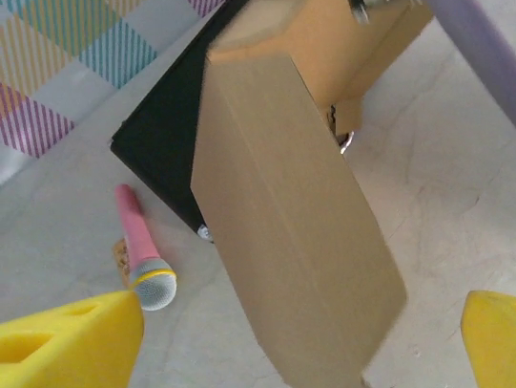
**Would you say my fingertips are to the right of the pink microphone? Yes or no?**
yes

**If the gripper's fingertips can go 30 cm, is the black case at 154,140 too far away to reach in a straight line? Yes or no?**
yes

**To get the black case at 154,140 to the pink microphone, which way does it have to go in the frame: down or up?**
down

